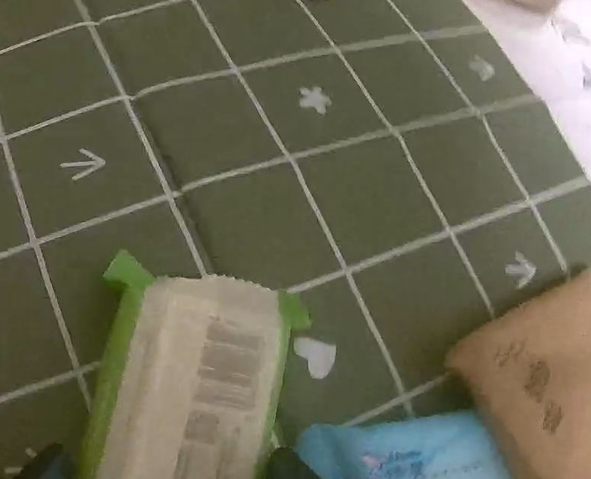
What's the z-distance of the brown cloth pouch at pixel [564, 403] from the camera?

180 mm or so.

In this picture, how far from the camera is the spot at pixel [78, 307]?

The depth is 174 mm.

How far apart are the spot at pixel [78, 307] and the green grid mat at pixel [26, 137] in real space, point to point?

Around 73 mm.

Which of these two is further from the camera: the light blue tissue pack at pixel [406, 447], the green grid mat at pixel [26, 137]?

The green grid mat is further away.

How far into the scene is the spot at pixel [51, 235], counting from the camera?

The depth is 183 mm.

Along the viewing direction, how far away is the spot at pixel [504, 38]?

Depth: 287 mm.

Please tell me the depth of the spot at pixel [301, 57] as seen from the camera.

244 mm, roughly.

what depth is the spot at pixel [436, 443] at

The depth is 169 mm.

